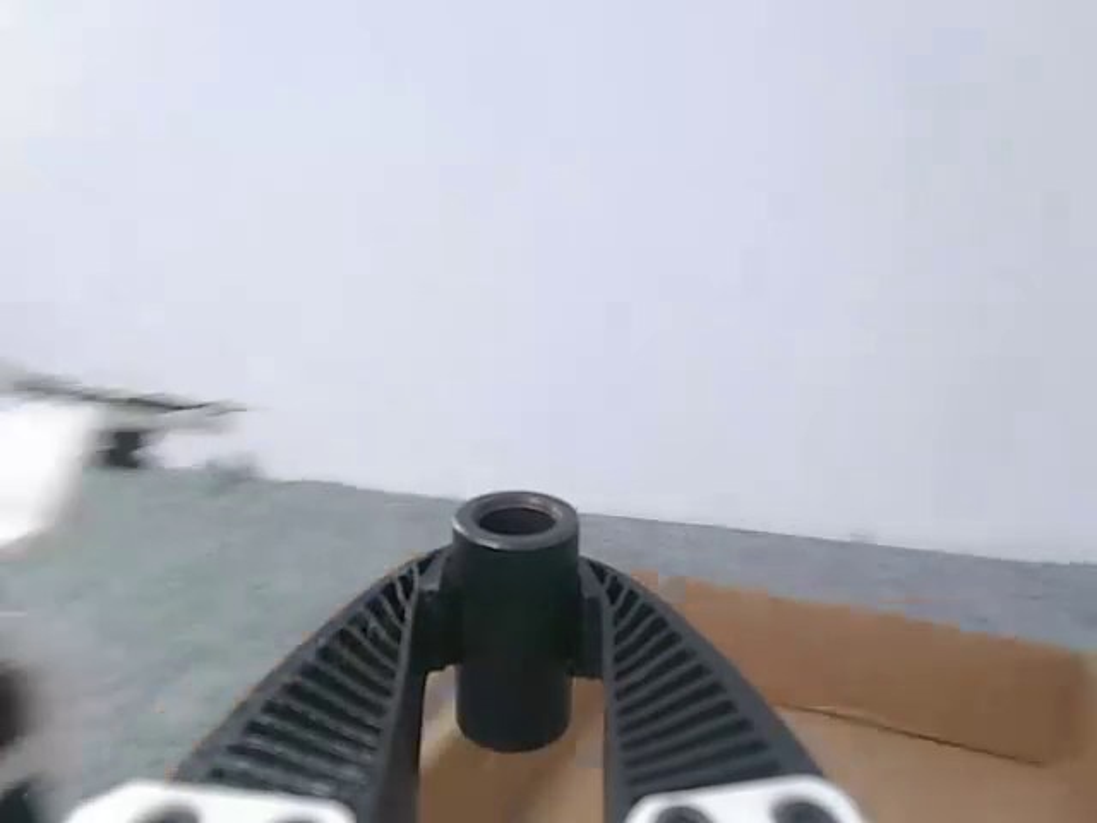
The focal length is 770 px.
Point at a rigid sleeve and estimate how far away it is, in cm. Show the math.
Pixel: (516, 652)
Edges: (514, 492), (522, 749)
Apparent size = √((522 - 514)² + (749 - 492)²) = 257 px
Real size ≈ 3.7 cm
Depth = focal length · real size / apparent size = 770 · 3.7 / 257 = 11.1 cm
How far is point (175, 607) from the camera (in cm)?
33.5
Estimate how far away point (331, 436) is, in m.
0.455
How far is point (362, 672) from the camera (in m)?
0.092
